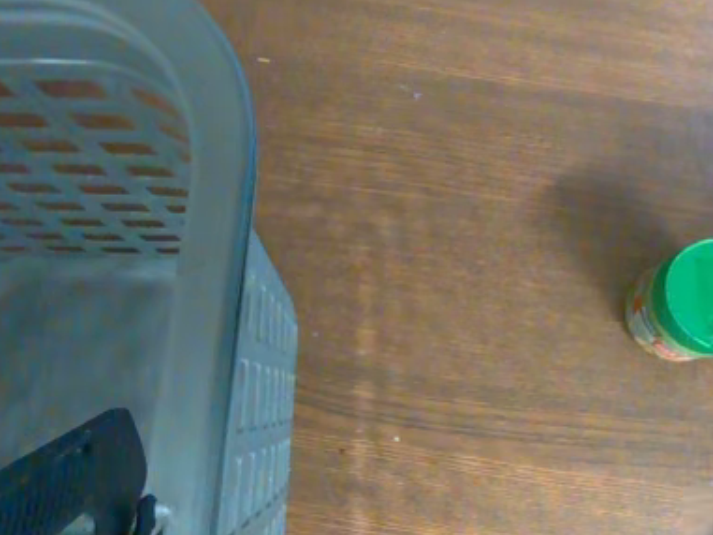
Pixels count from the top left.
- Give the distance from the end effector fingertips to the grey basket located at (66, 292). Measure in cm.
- 41.0 cm.
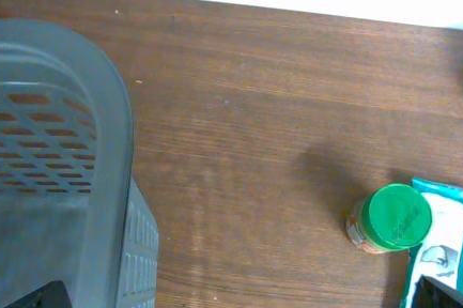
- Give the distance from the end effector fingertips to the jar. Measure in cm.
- 30.1 cm.
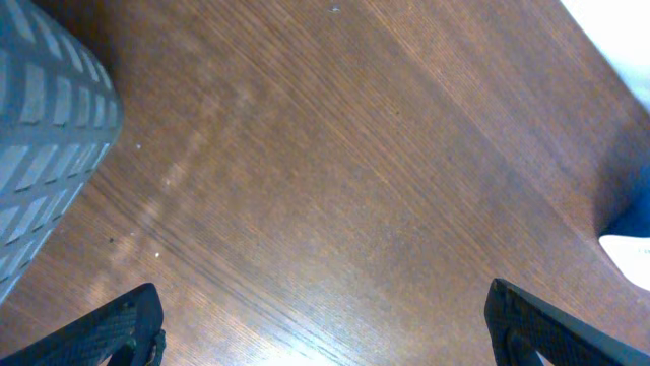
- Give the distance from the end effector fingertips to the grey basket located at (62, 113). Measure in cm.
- 14.4 cm.
